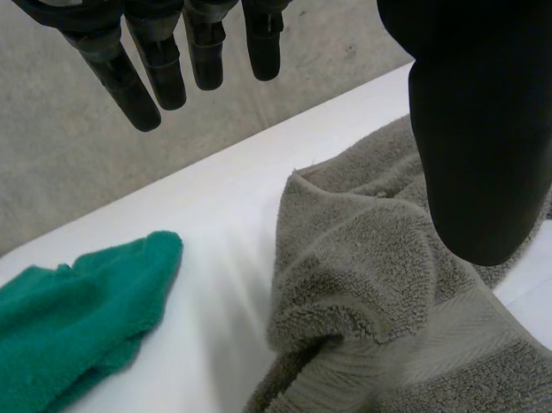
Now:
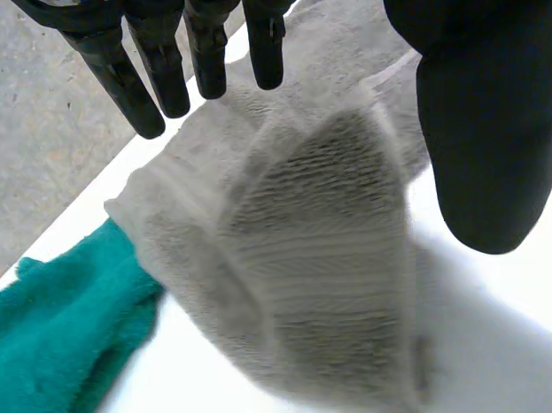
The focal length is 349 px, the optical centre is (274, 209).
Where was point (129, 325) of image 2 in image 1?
[114, 355]
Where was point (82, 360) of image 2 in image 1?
[71, 372]
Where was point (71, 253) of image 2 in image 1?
[95, 275]
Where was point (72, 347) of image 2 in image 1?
[67, 358]
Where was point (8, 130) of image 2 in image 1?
[87, 131]
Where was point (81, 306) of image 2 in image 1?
[86, 327]
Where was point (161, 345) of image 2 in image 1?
[130, 380]
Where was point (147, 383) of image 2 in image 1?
[108, 407]
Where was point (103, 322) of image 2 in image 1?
[96, 347]
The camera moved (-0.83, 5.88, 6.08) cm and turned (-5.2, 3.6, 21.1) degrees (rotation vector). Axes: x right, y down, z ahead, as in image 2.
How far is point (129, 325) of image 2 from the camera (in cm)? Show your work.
Match in image 1: (114, 355)
Lens distortion: small
With the camera's turn undone = (114, 355) rotated by (5.2, -3.6, -21.1) degrees = (152, 373)
Disparity in y = 373 - 325 = 48 px
Pixels from centre = 373 - 209 = 164 px
Depth = (focal length * move down - pixels from centre * move ahead) / disparity = (349 * 5.88 - 164 * 6.08) / 48 = (2052.12 - 997.12) / 48 = 1055 / 48 = 22.0 cm
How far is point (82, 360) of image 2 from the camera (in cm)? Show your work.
Match in image 1: (71, 372)
Lens distortion: small
With the camera's turn undone = (71, 372) rotated by (5.2, -3.6, -21.1) degrees = (118, 404)
Disparity in y = 404 - 360 = 44 px
Pixels from centre = 404 - 209 = 195 px
Depth = (focal length * move down - pixels from centre * move ahead) / disparity = (349 * 5.88 - 195 * 6.08) / 44 = (2052.12 - 1185.6) / 44 = 866.52 / 44 = 19.7 cm
